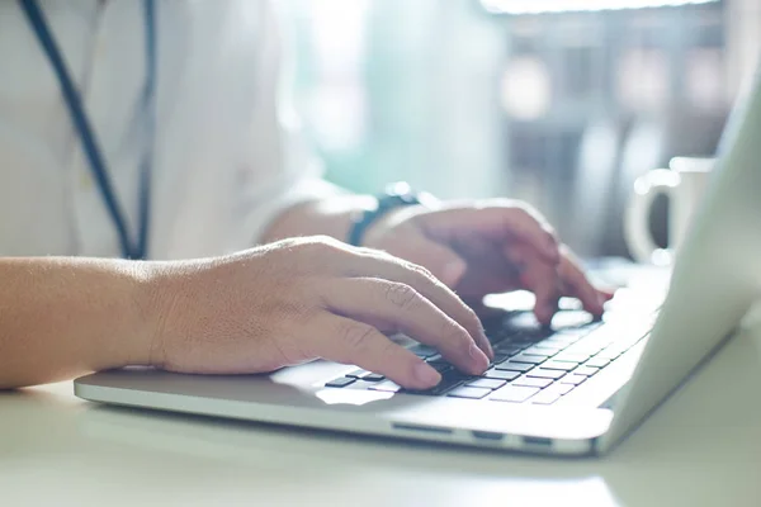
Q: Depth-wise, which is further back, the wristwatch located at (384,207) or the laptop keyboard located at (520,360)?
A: The wristwatch
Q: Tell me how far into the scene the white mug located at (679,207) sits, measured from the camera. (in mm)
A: 1135 mm
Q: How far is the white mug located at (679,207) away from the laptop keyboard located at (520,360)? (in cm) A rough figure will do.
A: 46 cm
